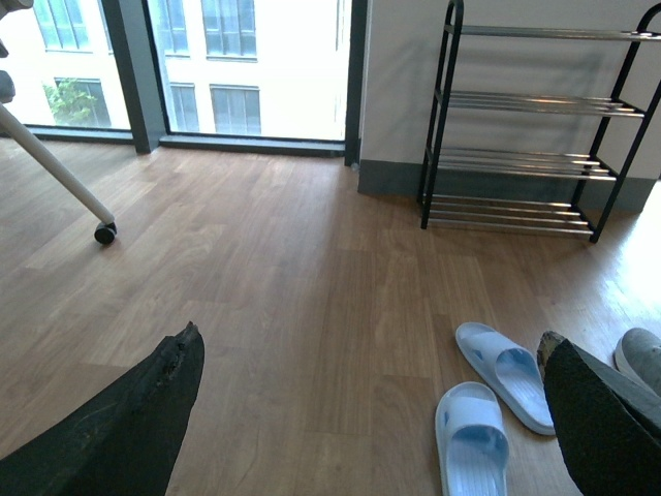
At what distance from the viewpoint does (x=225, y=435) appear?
0.632 meters

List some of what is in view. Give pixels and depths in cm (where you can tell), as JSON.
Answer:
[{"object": "shoe rack", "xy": [527, 124]}, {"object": "black caster", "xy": [104, 235], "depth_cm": 112.4}]

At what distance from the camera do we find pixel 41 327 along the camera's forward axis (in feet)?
2.752

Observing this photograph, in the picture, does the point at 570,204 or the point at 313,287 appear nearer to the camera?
the point at 313,287

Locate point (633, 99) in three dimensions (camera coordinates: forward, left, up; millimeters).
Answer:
(1088, -809, 411)

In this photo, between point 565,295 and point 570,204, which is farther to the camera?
point 570,204

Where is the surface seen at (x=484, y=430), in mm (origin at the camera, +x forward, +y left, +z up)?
(602, -228, -260)

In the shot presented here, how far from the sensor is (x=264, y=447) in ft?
2.023

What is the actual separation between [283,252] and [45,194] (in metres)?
0.941

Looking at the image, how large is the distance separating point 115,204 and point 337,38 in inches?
42.91

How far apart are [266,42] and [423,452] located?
168.9 centimetres

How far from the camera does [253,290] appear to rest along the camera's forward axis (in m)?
0.941

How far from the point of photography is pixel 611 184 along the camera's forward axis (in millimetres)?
1219

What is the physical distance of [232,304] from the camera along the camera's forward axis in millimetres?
898

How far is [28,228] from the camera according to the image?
1.201 metres

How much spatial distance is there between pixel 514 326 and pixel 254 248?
0.653 meters

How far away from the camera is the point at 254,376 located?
0.729 m

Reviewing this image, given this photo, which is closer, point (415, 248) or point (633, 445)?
point (633, 445)
